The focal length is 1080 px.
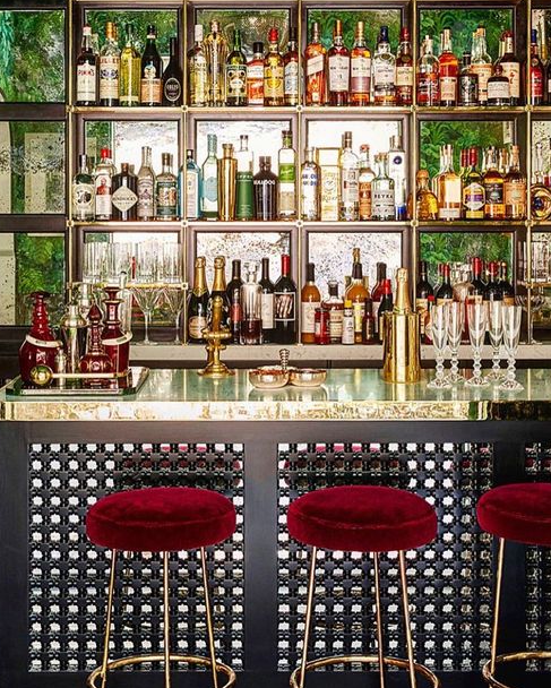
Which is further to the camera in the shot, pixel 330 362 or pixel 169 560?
pixel 330 362

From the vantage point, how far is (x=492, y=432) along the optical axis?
3208 millimetres

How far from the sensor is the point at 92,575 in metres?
3.18

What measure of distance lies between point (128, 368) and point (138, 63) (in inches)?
77.6

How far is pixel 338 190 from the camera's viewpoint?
196 inches

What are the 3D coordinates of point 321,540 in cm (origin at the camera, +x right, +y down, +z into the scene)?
(11, 49, 270)

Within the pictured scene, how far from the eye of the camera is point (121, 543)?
105 inches

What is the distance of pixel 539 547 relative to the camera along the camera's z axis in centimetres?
326

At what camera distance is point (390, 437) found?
3.19 m

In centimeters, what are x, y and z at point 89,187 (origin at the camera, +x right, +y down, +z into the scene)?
(-82, -69, 476)

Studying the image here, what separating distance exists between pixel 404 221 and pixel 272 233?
0.65 meters

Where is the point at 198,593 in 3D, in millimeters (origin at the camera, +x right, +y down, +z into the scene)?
(-228, 738, 3200)

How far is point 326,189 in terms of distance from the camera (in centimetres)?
497

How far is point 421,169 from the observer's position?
16.4ft

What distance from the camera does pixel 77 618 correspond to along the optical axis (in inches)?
125

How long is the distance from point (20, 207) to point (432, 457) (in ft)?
7.88

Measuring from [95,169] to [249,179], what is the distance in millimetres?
702

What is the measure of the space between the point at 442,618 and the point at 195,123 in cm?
269

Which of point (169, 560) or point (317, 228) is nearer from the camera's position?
point (169, 560)

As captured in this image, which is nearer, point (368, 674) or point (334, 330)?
point (368, 674)

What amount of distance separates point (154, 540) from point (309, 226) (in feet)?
8.00
